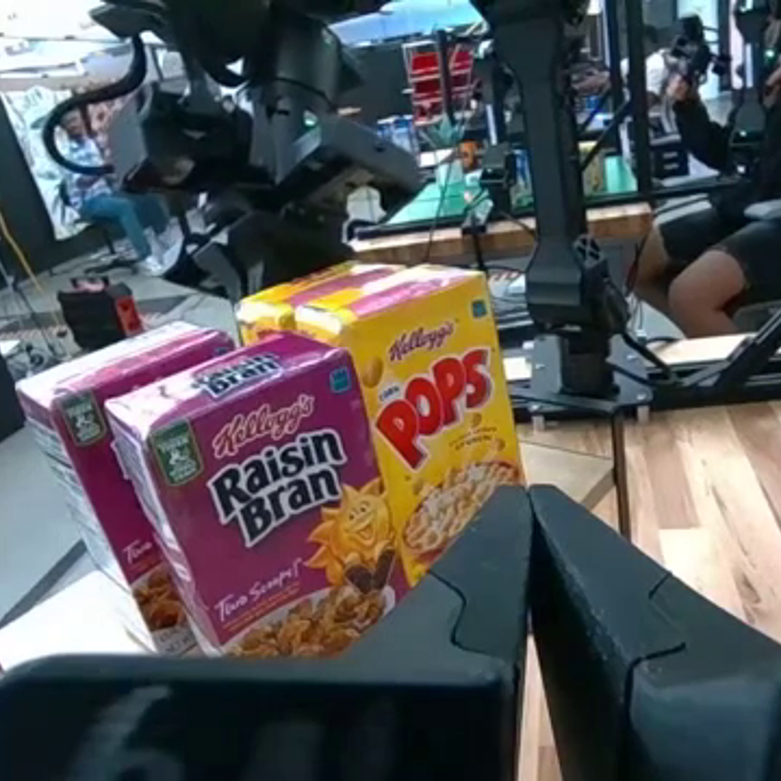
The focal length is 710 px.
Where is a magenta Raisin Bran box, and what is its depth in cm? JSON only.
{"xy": [244, 434], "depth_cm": 21.9}
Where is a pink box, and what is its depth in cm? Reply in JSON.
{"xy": [66, 391], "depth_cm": 24.6}
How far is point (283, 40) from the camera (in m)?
0.372
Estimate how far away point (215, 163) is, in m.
0.349
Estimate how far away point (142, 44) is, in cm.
34.7
